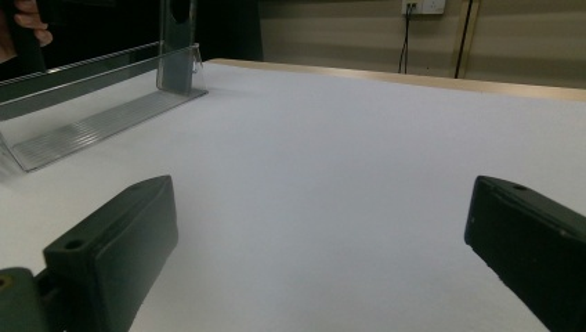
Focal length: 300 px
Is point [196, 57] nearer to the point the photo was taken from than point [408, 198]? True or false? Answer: false
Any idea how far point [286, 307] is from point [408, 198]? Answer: 12.2 centimetres
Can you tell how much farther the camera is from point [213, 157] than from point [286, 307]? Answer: 14.2 centimetres
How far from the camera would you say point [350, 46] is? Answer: 150.9 centimetres
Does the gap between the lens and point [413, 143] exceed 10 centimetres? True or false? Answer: true
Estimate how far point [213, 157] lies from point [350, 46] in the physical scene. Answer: 139.4 centimetres
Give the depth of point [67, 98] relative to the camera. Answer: 32.7 centimetres
